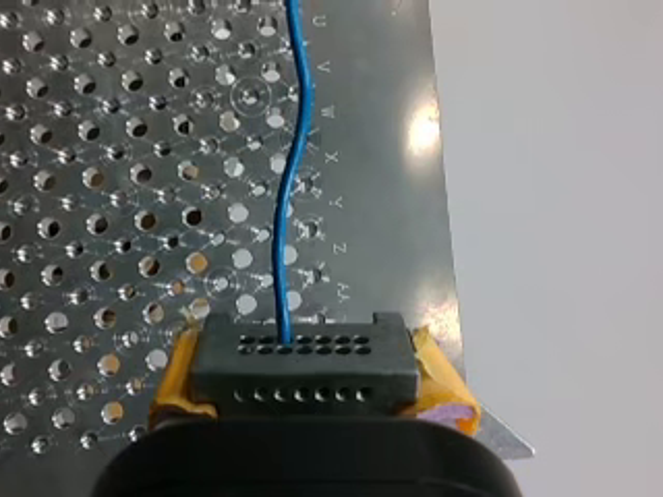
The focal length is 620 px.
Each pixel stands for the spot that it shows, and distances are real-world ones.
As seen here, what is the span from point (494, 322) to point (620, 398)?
70 mm

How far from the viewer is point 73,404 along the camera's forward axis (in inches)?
10.04

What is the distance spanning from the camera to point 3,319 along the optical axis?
25.4 cm

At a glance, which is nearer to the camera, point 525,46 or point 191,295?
point 191,295

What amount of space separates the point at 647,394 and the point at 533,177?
0.114 meters

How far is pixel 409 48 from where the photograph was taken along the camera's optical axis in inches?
11.14

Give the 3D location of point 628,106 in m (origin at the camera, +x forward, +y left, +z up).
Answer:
(0.300, -0.137, 0.065)

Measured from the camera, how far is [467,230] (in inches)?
11.33

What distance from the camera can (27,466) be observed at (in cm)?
25.1

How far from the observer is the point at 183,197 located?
26.6 cm

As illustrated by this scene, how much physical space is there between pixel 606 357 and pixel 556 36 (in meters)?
0.149

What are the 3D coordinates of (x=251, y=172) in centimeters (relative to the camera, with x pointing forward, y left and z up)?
(27.0, 3.5, 3.3)

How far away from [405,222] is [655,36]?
14.9 centimetres

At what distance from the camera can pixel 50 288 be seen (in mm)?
257

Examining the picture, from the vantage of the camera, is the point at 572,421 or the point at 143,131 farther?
the point at 572,421

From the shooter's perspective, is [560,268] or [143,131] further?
[560,268]

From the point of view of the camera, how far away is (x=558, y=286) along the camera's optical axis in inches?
11.56

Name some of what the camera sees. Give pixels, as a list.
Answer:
- black connector (307, 361)
- blue cable (286, 195)
